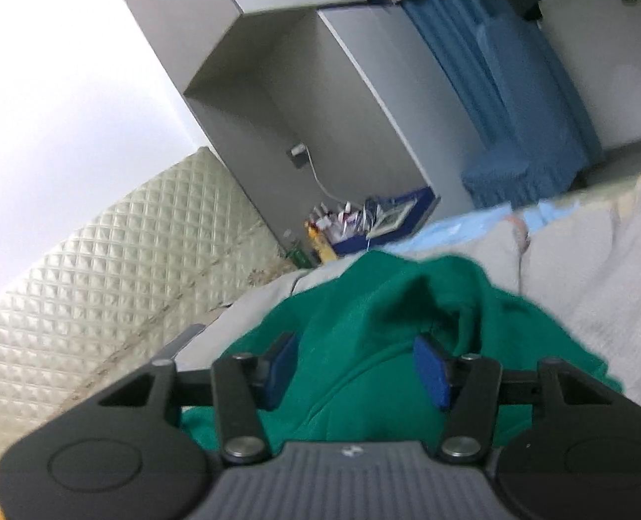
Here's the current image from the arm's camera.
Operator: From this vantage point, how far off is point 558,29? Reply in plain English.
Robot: Roughly 1187 mm from the viewpoint.
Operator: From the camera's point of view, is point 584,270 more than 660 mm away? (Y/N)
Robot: N.
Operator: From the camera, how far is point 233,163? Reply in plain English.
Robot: Looks like 1521 mm.
